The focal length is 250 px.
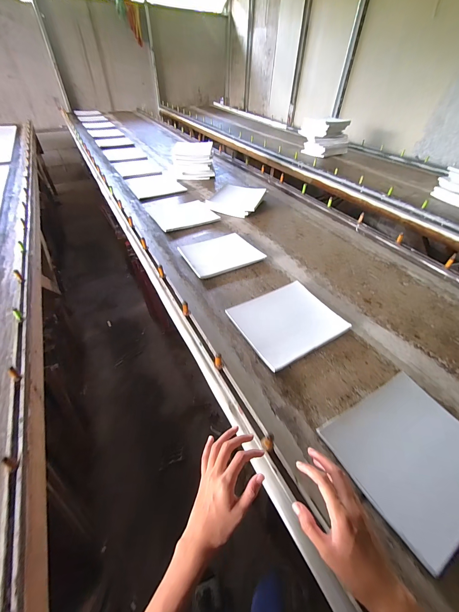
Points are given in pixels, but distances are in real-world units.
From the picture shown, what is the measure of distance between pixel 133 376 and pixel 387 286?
4.294 feet

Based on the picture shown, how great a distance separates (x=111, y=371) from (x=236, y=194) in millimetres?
1225

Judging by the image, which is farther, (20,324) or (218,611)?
(218,611)

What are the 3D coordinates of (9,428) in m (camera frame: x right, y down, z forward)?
(-0.456, 0.253, 0.522)

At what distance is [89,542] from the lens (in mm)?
1011

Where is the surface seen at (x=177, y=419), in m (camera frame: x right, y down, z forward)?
(-0.270, 0.587, 1.307)

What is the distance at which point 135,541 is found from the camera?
1053 millimetres

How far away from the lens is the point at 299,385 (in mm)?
586

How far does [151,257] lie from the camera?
891 mm

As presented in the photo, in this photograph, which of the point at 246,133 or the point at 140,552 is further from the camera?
the point at 246,133

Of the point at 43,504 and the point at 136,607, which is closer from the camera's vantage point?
the point at 43,504

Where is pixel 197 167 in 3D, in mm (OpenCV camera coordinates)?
(-192, -833, 1514)

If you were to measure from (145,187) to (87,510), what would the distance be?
1.596 m

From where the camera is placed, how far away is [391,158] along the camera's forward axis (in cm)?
192.5

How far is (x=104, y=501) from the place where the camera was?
108.8 centimetres

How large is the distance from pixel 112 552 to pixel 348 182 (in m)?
2.125

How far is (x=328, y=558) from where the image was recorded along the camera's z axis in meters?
0.284

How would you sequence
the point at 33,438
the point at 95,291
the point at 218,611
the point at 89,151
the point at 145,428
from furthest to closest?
the point at 95,291, the point at 89,151, the point at 145,428, the point at 218,611, the point at 33,438

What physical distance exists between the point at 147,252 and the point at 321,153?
1714 mm

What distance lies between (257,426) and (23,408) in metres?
0.517

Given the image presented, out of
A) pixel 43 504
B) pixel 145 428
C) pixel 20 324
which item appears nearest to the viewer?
pixel 43 504

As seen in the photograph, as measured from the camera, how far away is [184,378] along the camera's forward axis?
4.959ft

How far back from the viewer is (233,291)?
2.700 ft
